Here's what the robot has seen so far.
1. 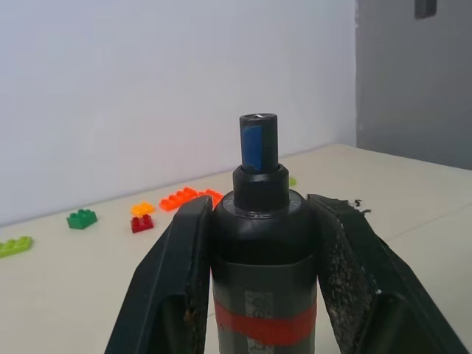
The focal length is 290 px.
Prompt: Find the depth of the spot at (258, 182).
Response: approx. 0.080 meters

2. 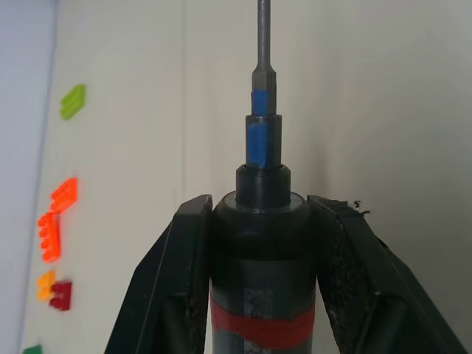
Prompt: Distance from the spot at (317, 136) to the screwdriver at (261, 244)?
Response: approx. 0.083 meters

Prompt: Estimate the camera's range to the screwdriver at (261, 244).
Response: approx. 0.074 meters

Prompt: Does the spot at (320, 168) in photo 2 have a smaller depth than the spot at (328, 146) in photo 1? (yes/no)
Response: yes

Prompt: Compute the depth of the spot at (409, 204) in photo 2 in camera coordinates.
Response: approx. 0.106 meters

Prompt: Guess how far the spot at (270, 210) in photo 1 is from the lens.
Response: approx. 0.082 meters

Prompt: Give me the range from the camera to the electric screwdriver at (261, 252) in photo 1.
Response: approx. 0.078 meters

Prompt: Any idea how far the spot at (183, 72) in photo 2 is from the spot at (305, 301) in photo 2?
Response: approx. 0.203 meters

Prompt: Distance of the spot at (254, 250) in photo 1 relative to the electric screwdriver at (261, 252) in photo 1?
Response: approx. 0.002 meters

